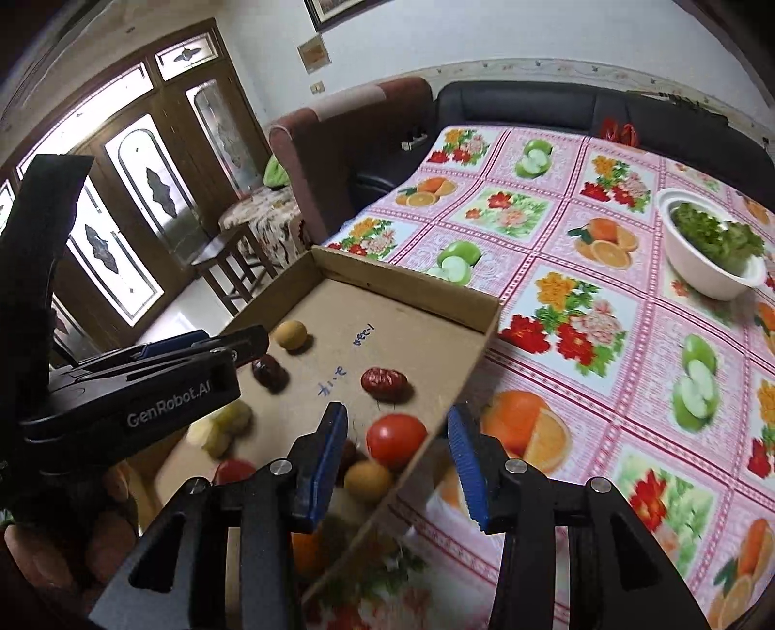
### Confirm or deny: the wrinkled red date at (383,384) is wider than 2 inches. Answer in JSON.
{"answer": false}

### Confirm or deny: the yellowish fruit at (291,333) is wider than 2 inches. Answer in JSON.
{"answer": false}

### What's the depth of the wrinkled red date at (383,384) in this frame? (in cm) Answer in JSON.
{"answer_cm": 19.2}

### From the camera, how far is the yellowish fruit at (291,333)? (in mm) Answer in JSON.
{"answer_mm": 238}

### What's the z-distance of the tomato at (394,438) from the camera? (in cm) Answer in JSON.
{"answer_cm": 15.6}

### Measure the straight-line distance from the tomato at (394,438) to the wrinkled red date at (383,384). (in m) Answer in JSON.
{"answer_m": 0.044}

